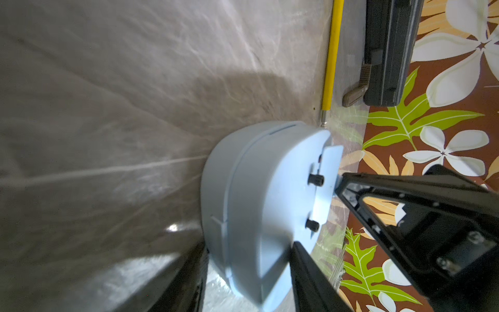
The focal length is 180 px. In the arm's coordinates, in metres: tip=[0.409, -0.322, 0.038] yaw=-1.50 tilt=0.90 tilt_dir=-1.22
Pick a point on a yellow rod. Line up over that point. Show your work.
Yellow rod: at (336, 15)
Spot straight below the gripper: (248, 253)
Error right in the picture ~ 0.150 m
Error up in the picture ~ 0.154 m
Picture right, in the arm's axes = (cos(yaw), sin(yaw)) = (cos(-1.50), sin(-1.50)) = (0.071, -0.997)
Picture up, in the arm's axes = (-sin(yaw), cos(yaw)) = (0.997, 0.071)
Move = error right * picture right + error up * picture up = 0.150 * (0.071, -0.997) + 0.154 * (0.997, 0.071) = (0.164, -0.139) m
Target = tip + move = (0.409, -0.322) + (0.164, -0.139) = (0.573, -0.461) m
Distance to move = sqrt(0.164**2 + (-0.139)**2) = 0.215 m
Already lined up (within 0.02 m)? 0.215 >= 0.02, so no
